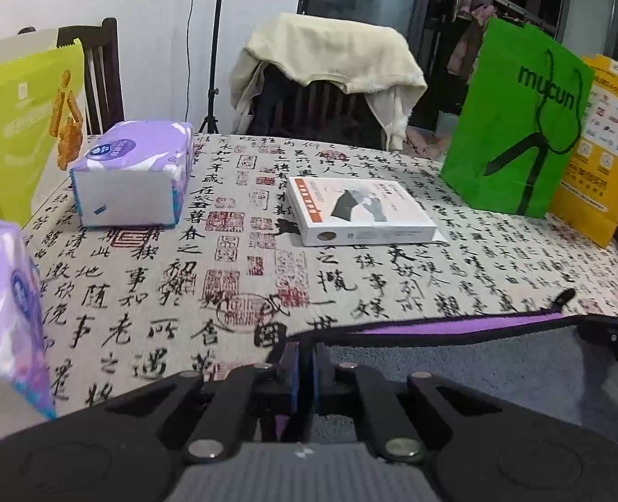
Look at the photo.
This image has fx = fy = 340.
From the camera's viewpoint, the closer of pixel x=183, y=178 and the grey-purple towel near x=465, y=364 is the grey-purple towel near x=465, y=364.
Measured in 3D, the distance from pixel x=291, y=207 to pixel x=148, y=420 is 0.278 m.
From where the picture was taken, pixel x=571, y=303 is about 0.280 m away.
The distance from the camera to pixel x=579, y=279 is 0.322 m.
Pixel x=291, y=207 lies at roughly 0.328 m from the camera.
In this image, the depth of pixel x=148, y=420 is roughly 0.062 m.
